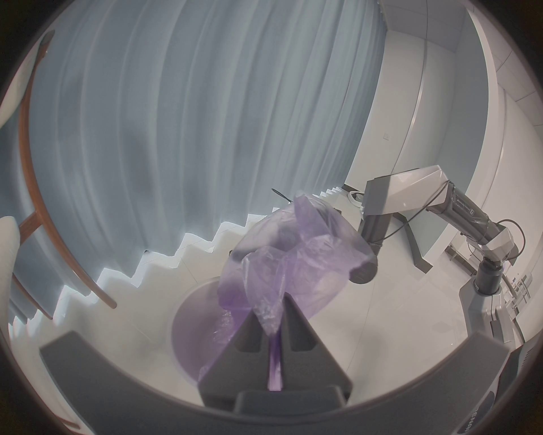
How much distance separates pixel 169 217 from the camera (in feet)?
1.446

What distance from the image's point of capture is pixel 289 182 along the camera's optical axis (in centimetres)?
94.6

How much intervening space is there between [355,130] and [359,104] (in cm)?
30.0

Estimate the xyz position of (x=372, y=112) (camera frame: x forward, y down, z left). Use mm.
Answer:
(1434, -1389, -1328)

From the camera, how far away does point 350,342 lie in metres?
0.383

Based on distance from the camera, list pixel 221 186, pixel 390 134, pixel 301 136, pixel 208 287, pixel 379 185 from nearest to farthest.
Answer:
pixel 379 185 → pixel 208 287 → pixel 221 186 → pixel 301 136 → pixel 390 134

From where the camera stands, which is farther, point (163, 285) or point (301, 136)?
point (301, 136)

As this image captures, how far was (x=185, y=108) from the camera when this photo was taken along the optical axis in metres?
0.349

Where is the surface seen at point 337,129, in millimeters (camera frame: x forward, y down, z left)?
(1032, -718, -546)

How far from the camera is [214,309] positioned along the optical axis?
0.294m

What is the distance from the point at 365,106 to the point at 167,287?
2.292 m

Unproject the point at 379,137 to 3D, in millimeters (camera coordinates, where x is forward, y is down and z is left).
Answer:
(1524, -1064, -1430)

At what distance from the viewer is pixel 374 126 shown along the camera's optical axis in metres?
1.498

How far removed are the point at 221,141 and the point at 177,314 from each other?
466mm

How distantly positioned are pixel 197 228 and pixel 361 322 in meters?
0.799

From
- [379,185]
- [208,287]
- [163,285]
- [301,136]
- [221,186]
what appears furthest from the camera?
[301,136]

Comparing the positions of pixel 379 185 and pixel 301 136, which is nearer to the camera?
pixel 379 185

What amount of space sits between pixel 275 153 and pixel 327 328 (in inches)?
30.84

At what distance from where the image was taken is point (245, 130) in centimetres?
53.5

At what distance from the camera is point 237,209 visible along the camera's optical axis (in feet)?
2.390

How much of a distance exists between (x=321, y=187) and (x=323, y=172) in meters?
0.188

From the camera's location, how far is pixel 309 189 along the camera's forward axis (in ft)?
4.011

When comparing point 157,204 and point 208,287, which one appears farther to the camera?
point 157,204
